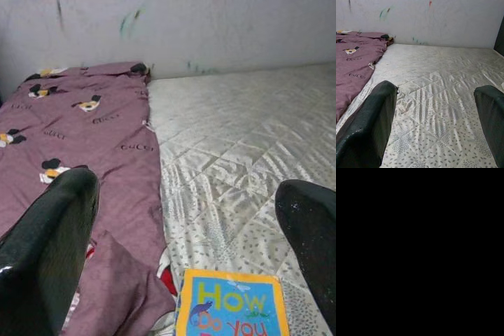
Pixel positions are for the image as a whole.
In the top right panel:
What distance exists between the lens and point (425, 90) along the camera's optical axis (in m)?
0.775

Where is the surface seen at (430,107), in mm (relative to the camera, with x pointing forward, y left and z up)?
(663, -50, -110)

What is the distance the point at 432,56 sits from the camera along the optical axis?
1205mm

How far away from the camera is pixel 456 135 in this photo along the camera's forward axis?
0.541m

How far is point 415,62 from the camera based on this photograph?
1075 millimetres

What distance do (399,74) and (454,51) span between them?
66.3cm

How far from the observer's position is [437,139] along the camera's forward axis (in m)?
0.520

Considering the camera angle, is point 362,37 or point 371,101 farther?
point 362,37

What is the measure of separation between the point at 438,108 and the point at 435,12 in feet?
3.344

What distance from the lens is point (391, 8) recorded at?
1.299 m

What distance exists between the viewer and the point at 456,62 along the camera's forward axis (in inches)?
44.28

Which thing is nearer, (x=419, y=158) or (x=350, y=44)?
(x=419, y=158)

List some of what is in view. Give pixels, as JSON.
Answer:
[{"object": "wall", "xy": [417, 21]}]

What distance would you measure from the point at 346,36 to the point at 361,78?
70.8 centimetres

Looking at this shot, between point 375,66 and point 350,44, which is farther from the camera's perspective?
point 350,44

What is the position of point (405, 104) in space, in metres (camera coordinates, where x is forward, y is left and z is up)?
(0.675, 0.066, -0.097)

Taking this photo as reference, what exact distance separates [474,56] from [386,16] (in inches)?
35.42

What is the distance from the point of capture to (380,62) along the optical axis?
104.9 cm
